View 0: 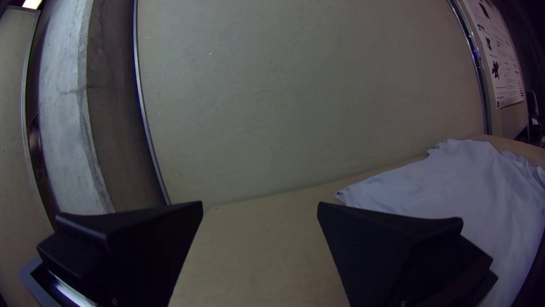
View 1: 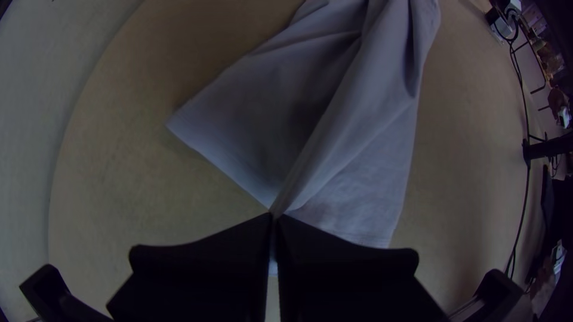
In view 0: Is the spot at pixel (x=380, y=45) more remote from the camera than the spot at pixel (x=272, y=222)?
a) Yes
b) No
a) Yes
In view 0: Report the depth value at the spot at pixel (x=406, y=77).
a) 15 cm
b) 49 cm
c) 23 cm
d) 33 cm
b) 49 cm
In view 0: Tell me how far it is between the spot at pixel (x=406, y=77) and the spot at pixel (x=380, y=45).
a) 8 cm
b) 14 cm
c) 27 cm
b) 14 cm
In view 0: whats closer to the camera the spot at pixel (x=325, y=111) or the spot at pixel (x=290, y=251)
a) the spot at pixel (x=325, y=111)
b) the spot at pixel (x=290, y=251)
b) the spot at pixel (x=290, y=251)
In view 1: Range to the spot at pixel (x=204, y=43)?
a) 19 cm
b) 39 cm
a) 19 cm
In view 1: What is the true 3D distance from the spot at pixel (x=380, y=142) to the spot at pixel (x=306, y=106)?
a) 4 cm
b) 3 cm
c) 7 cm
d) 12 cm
c) 7 cm
